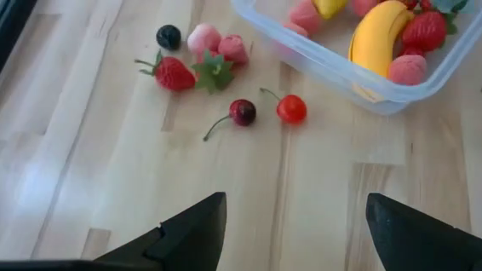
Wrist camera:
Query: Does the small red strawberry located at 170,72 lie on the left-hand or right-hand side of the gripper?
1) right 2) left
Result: 2)
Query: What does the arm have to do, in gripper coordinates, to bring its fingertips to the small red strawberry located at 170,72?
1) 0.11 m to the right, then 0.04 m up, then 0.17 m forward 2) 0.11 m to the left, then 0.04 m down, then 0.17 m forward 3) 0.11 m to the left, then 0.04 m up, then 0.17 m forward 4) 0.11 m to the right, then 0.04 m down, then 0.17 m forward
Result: 3)
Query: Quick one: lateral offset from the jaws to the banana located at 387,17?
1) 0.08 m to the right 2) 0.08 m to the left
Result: 1)
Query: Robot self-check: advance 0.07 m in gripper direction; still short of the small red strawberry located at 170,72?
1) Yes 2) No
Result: 1)
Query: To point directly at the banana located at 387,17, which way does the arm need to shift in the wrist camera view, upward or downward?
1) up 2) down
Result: 1)
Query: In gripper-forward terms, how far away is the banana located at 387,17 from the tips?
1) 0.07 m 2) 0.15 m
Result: 2)
